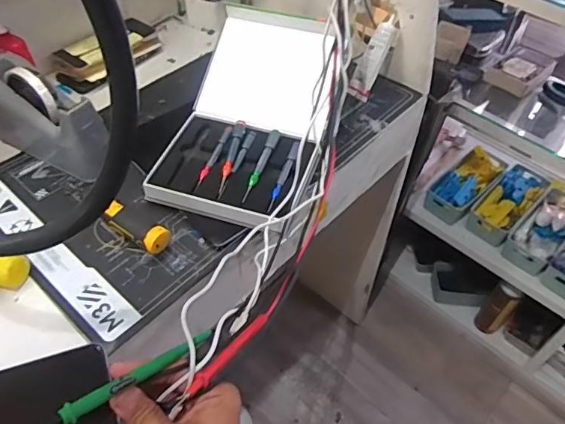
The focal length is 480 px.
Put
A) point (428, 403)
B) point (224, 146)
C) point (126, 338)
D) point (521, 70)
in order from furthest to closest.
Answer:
point (428, 403) → point (521, 70) → point (224, 146) → point (126, 338)

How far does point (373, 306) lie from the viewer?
1.367 m

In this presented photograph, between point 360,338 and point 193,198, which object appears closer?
point 193,198

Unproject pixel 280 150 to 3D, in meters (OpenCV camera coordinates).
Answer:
(-0.003, -0.079, 0.624)

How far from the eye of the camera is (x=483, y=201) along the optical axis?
116.0 centimetres

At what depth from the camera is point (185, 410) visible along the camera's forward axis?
1.219 feet

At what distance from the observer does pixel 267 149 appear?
2.033 feet

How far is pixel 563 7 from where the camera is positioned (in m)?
0.843

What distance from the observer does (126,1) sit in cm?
81.9

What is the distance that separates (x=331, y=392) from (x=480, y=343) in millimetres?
420

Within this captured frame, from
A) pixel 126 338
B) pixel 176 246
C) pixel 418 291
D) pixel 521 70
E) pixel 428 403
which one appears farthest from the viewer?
pixel 418 291

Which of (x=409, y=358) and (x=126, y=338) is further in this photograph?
(x=409, y=358)

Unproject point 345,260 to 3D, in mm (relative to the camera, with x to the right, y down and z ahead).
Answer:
(169, 130, 1301)

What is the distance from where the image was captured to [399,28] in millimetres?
721

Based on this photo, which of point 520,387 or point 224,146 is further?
point 520,387

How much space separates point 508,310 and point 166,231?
97.4cm

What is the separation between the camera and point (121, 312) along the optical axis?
0.514 meters

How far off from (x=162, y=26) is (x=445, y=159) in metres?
0.824

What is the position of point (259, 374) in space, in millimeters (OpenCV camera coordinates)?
(-60, 422, 1261)

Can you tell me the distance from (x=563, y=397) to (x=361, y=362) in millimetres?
492

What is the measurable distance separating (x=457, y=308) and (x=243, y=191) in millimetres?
946

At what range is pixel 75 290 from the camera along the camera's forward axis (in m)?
0.528

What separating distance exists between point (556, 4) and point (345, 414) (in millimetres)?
975
